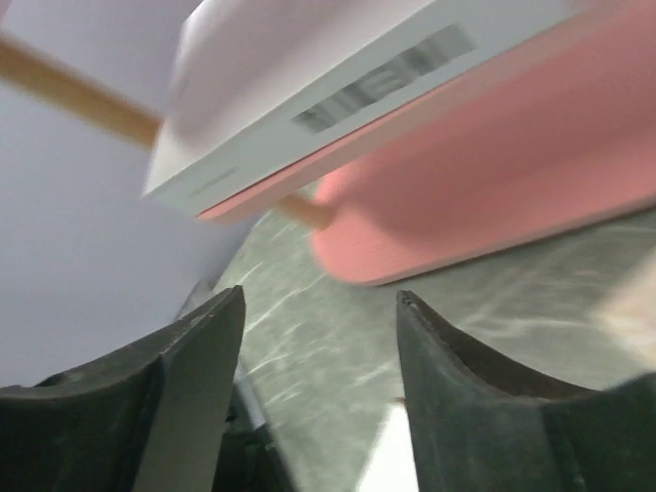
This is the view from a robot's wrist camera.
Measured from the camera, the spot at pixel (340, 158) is 0.252m away.
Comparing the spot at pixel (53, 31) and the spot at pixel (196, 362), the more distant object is the spot at pixel (53, 31).
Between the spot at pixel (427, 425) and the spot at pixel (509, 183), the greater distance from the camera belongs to the spot at pixel (509, 183).
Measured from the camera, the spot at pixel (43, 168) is 0.528m away.
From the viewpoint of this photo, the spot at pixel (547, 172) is 0.330m away.
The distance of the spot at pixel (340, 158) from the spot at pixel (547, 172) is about 0.176m.
